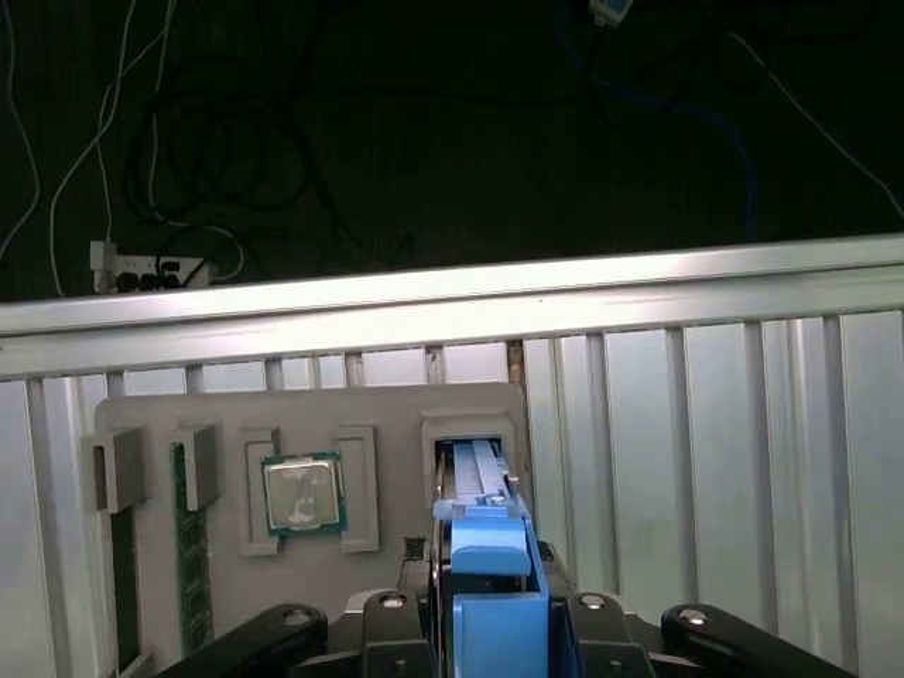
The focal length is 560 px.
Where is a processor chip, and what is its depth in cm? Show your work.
Location: (301, 495)
Endpoints: (265, 498), (342, 490)
Apparent size = √((342 − 265)² + (498 − 490)²) = 77 px
Real size ≈ 3.6 cm
Depth = focal length × real size / apparent size = 560 × 3.6 / 77 = 26.2 cm
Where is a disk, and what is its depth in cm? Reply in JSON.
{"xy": [492, 557], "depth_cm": 12.4}
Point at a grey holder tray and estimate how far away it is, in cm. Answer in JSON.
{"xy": [380, 407], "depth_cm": 26.8}
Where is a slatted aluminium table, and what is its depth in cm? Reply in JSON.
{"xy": [678, 424], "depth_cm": 27.9}
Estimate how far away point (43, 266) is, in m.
1.102
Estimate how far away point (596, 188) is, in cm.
110.6
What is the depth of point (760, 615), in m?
0.282
